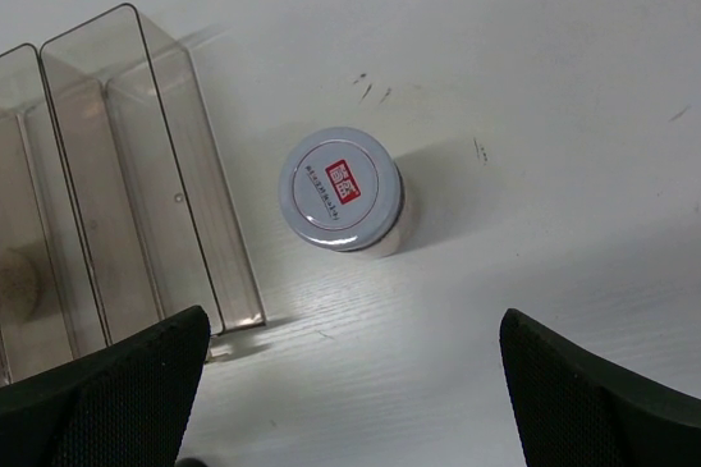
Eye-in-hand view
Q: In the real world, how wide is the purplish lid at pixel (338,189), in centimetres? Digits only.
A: 6
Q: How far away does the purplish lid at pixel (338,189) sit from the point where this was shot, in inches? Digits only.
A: 10
